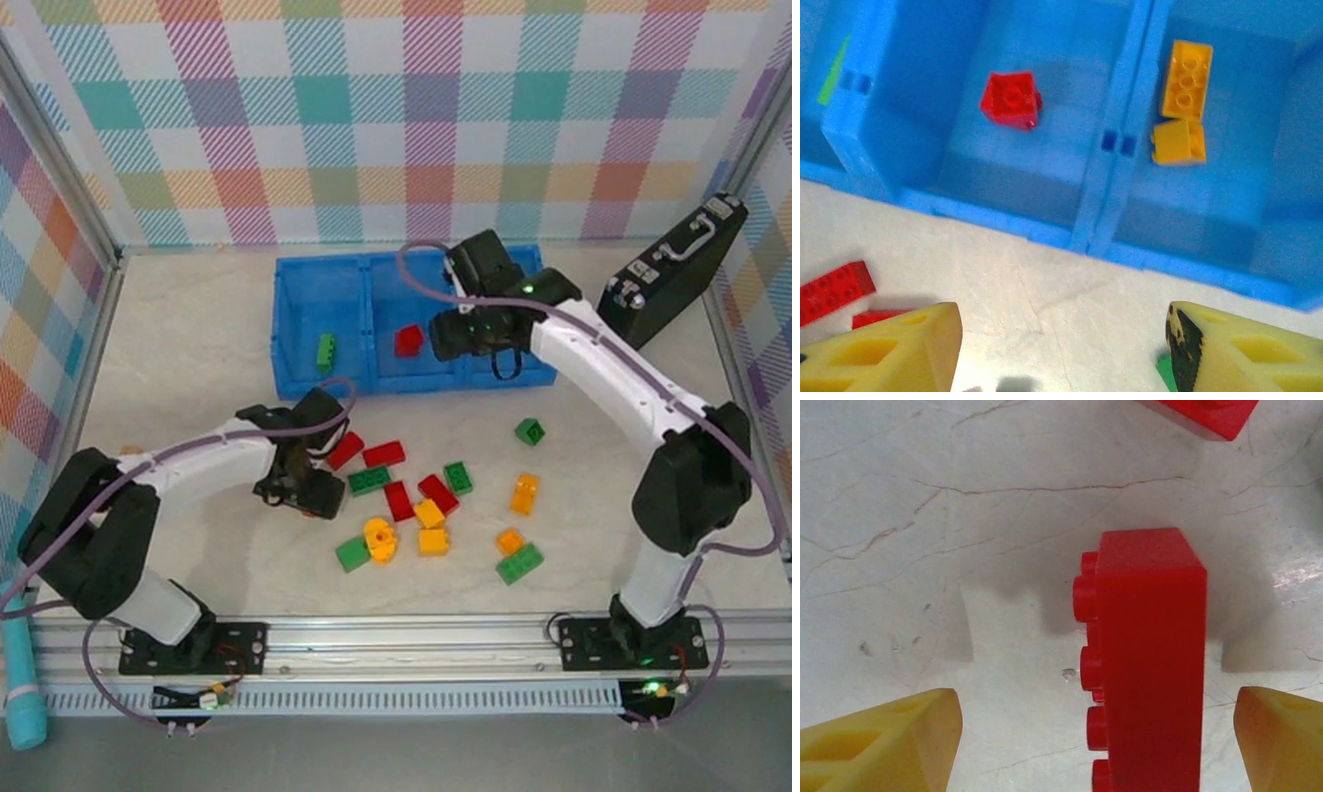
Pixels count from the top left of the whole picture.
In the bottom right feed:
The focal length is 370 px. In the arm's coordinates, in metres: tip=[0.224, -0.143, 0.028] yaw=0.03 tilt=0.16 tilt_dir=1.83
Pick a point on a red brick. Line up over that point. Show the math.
Red brick: pixel (1150, 653)
Spot straight below the gripper: (1096, 708)
Gap right in the picture ~ 0.010 m
Gap up in the picture ~ 0.028 m
Picture right, in the arm's axes = (cos(yaw), sin(yaw)) = (cos(0.03), sin(0.03)) = (1.000, 0.030)
Picture up, in the arm's axes = (-sin(yaw), cos(yaw)) = (-0.030, 1.000)
Move = gap right * picture right + gap up * picture up = 0.010 * (1.000, 0.030) + 0.028 * (-0.030, 1.000) = (0.009, 0.028) m
New position = tip + move = (0.224, -0.143) + (0.009, 0.028) = (0.233, -0.115) m
Length of the move = sqrt(0.009**2 + 0.028**2) = 0.029 m
Lined up before moving (within 0.02 m)? 0.029 >= 0.02, so no
